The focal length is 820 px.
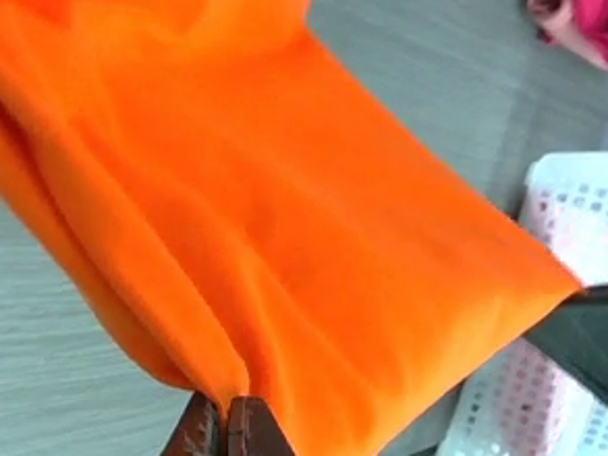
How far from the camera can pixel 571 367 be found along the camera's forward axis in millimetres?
268

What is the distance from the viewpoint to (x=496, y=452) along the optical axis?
2.142 ft

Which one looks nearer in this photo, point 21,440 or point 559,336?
point 559,336

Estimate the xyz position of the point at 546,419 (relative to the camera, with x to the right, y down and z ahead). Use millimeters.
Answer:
(186, 148, 628)

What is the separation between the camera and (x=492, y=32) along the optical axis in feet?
1.728

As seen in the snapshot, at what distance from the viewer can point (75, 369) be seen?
31.9 centimetres

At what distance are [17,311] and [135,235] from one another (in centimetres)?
14.6

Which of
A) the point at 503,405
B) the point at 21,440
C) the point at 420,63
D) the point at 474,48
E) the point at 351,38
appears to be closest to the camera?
the point at 21,440

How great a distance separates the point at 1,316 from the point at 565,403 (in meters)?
0.473

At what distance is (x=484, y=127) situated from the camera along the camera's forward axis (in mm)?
562

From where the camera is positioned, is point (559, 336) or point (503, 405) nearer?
point (559, 336)

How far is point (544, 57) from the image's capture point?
60.5cm

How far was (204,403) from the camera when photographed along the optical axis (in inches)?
4.98

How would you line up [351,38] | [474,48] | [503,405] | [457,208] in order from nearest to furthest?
[457,208] → [351,38] → [474,48] → [503,405]

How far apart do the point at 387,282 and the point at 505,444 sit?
0.486m

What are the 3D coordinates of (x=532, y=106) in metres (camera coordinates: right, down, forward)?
(0.166, -0.087, 0.617)

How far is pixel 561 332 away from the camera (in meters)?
0.264

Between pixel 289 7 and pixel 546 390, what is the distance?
429 mm

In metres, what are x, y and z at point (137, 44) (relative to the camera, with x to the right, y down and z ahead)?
(-0.050, -0.054, 0.245)

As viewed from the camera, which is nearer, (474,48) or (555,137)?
(474,48)

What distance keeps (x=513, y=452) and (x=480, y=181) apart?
22.3 cm

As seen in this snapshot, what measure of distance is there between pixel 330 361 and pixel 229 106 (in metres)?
0.097

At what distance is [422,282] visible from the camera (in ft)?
0.715
